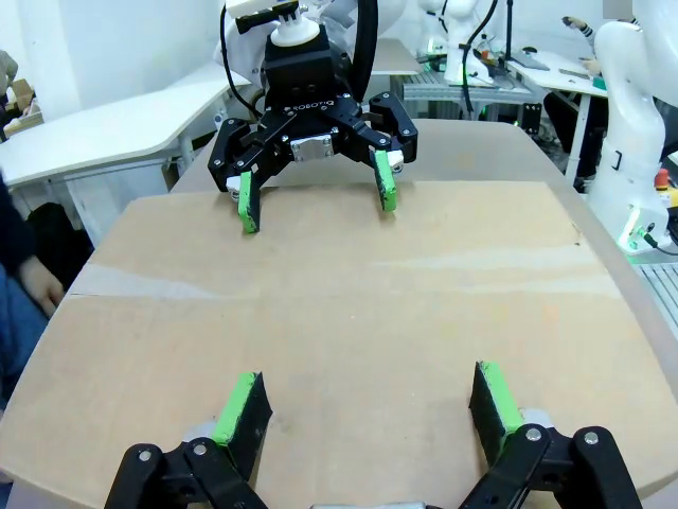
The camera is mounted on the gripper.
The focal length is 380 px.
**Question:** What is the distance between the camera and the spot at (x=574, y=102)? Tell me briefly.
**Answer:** The depth of the spot at (x=574, y=102) is 1535 mm.

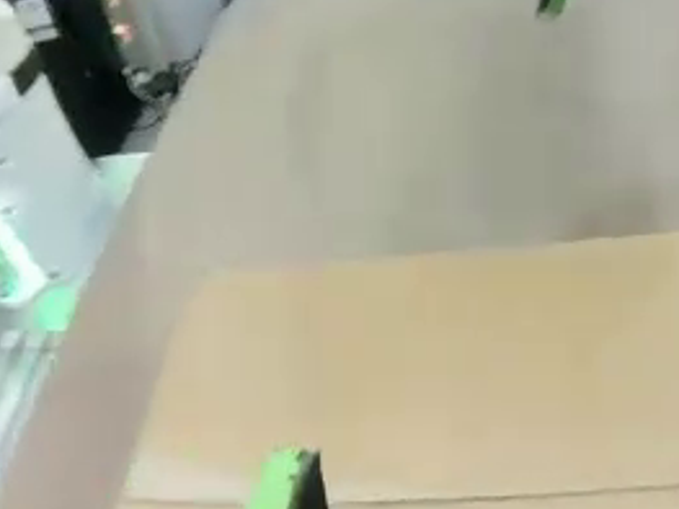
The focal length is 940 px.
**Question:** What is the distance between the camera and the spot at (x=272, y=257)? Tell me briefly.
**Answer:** The depth of the spot at (x=272, y=257) is 570 mm.

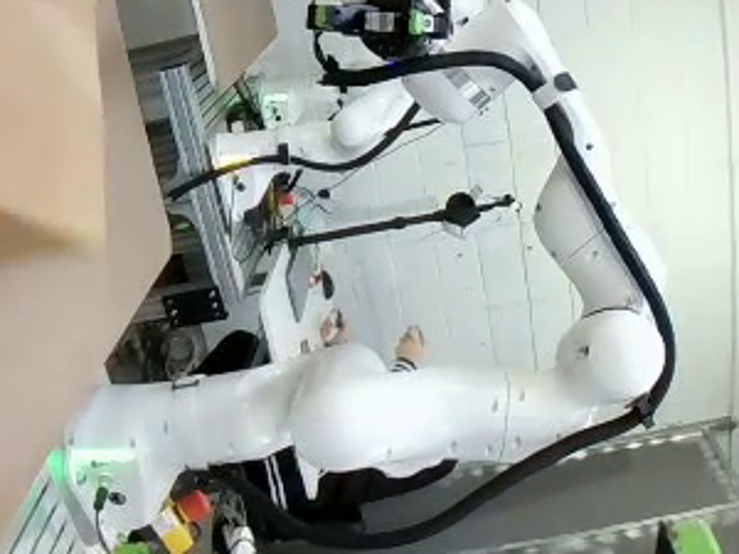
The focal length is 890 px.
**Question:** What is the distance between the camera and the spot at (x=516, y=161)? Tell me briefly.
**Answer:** The depth of the spot at (x=516, y=161) is 3484 mm.

